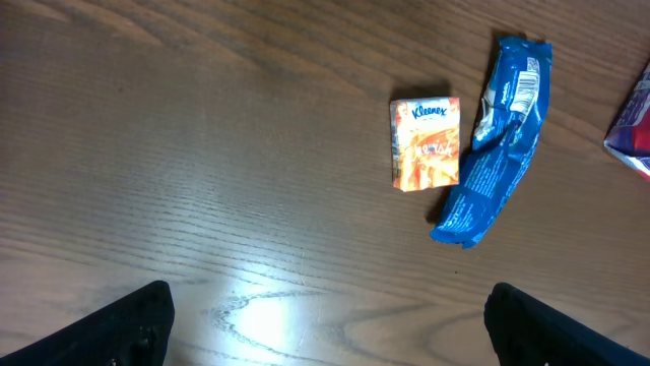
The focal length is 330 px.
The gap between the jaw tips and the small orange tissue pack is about 8in.
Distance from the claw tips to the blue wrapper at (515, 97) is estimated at 10in.
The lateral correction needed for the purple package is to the right.
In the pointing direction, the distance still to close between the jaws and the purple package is 9in.
